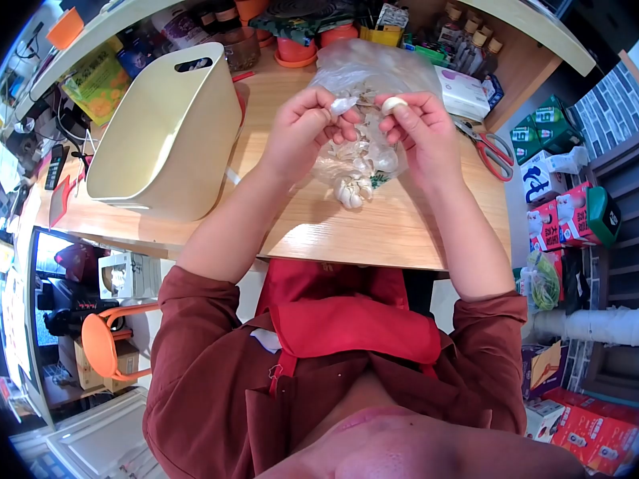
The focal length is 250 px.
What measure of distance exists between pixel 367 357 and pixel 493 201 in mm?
330

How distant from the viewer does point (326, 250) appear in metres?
0.343

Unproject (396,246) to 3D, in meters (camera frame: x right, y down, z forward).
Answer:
(0.110, 0.009, 0.339)

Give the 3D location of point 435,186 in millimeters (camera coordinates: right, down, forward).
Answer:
(133, -62, 255)

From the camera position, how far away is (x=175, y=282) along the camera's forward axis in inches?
10.50

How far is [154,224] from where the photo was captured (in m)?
0.357

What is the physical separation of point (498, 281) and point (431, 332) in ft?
0.376

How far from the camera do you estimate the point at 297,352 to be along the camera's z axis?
0.236 meters

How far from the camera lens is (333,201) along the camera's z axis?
35.1 centimetres

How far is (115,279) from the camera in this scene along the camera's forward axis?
96.8 centimetres

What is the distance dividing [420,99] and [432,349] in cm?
28.7

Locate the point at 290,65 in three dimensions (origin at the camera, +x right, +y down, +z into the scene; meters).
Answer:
(-0.062, -0.349, 0.398)

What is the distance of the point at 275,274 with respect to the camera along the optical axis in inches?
22.61

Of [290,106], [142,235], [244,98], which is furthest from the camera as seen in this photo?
[244,98]

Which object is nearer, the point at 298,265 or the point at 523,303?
the point at 523,303

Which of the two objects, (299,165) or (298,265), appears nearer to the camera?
(299,165)

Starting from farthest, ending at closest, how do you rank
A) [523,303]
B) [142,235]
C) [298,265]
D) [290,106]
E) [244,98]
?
[298,265] → [244,98] → [142,235] → [523,303] → [290,106]

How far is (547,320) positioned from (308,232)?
4.659 ft

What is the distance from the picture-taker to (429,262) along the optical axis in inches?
13.08

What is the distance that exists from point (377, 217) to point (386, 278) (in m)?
0.299

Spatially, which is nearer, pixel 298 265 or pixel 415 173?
pixel 415 173

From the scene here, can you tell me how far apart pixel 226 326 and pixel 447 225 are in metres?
0.292

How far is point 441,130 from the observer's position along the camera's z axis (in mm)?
219
